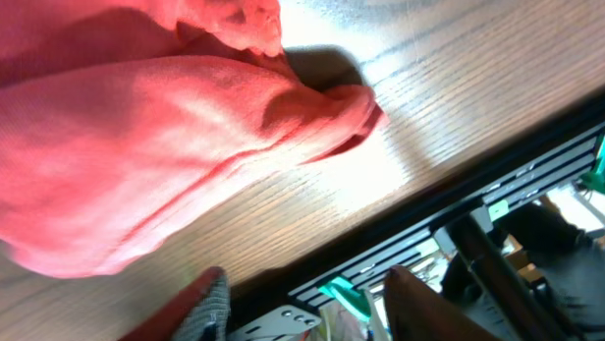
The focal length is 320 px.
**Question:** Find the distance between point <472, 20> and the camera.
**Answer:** 0.151 metres.

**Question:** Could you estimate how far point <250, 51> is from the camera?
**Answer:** 0.132 metres.

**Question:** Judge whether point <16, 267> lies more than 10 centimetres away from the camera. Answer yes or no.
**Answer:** Yes.

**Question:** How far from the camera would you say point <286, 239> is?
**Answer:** 0.241 metres.

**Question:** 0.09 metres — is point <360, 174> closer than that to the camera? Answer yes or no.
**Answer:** No.

